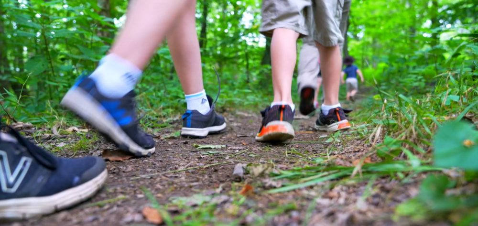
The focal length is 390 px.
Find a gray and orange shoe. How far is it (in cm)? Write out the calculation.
Location: (277, 124)
Edges: (266, 141), (288, 105)
Span in the image = sqrt((288 - 266)^2 + (141 - 105)^2) = 42 px
Actual span ≈ 11.9 cm
Distance from the camera = focal length * actual span / span in the image = 390 * 11.9 / 42 = 110.5 cm
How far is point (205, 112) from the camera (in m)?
1.321
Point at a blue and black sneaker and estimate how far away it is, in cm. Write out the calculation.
Location: (110, 116)
Edges: (71, 87), (154, 150)
Span in the image = sqrt((154 - 71)^2 + (150 - 87)^2) = 104 px
Actual span ≈ 20.4 cm
Distance from the camera = focal length * actual span / span in the image = 390 * 20.4 / 104 = 76.5 cm
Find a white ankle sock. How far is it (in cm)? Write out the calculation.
Location: (115, 76)
Edges: (89, 77), (140, 76)
Span in the image = sqrt((140 - 89)^2 + (77 - 76)^2) = 51 px
Actual span ≈ 9.8 cm
Distance from the camera = focal length * actual span / span in the image = 390 * 9.8 / 51 = 74.9 cm
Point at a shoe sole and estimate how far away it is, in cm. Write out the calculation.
Location: (102, 120)
Edges: (66, 92), (148, 156)
Span in the image = sqrt((148 - 66)^2 + (156 - 92)^2) = 104 px
Actual span ≈ 19.8 cm
Distance from the camera = focal length * actual span / span in the image = 390 * 19.8 / 104 = 74.2 cm
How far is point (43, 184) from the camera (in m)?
0.651
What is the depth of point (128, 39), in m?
0.742
